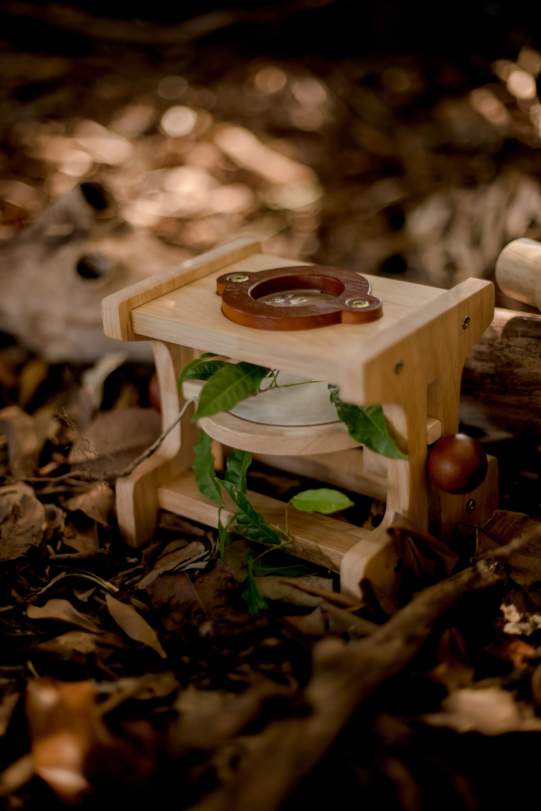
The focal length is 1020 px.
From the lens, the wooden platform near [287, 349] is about 0.433m away.
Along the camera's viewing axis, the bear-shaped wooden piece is 0.489m out.
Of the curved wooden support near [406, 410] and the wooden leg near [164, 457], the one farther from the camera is the wooden leg.
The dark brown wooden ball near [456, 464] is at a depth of 0.454m.
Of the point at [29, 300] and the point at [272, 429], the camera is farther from the point at [29, 300].
